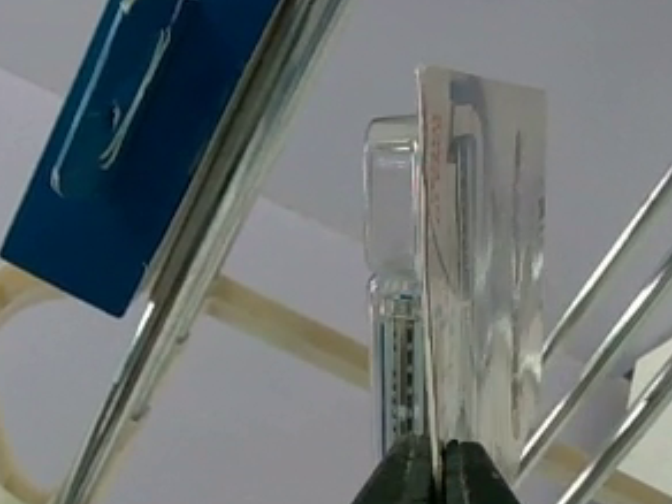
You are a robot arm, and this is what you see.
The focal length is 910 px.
Which one is closer to the lens, the point at (189, 136) or the point at (10, 341), in this image?
A) the point at (10, 341)
B) the point at (189, 136)
Answer: B) the point at (189, 136)
The point at (8, 256) and the point at (475, 19): distance?
A) 15.3 inches
B) 25.4 inches
Answer: A) 15.3 inches
Estimate how far from the lens the point at (325, 33) is.
A) 9.0 inches
B) 4.5 inches
Answer: A) 9.0 inches
What's the camera depth reading for the point at (8, 256)?
A) 9.3 inches
B) 14.3 inches
Answer: A) 9.3 inches
What's the camera's distance to the point at (475, 19)?
A) 4.6 inches
B) 22.0 inches
C) 10.0 inches
Answer: B) 22.0 inches
Depth estimate for the point at (254, 159), please.
A) 1.1 inches
B) 4.6 inches
C) 2.2 inches
D) 9.6 inches
Answer: D) 9.6 inches
what is distance of the point at (67, 150) to the camera
A) 8.8 inches
B) 6.1 inches
Answer: A) 8.8 inches
how far is the point at (189, 136) from the point at (254, 159) in real life
A) 8.9 inches
B) 0.8 inches
C) 1.8 inches
D) 4.1 inches
Answer: B) 0.8 inches
